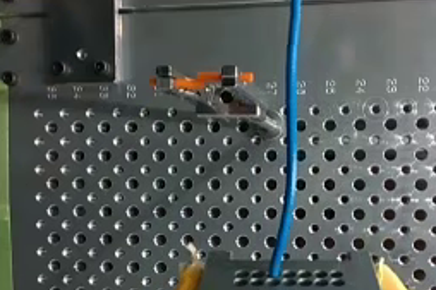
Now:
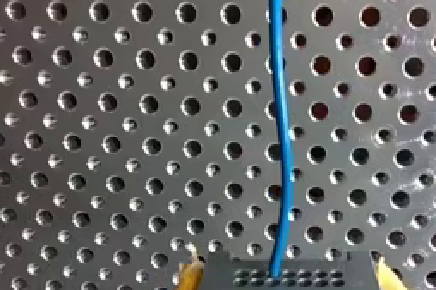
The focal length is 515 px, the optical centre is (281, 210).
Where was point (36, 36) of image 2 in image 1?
out of view
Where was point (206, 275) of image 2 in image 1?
on the gripper
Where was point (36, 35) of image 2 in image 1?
out of view
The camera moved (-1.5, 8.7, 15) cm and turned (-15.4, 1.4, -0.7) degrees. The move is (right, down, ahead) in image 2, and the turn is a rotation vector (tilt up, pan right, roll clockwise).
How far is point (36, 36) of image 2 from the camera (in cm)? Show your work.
In image 1: out of view, so can't triangulate
Depth by eye ≈ 24.1 cm
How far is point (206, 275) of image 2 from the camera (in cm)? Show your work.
In image 1: it moves with the camera, so can't triangulate
Depth by eye ≈ 11.9 cm
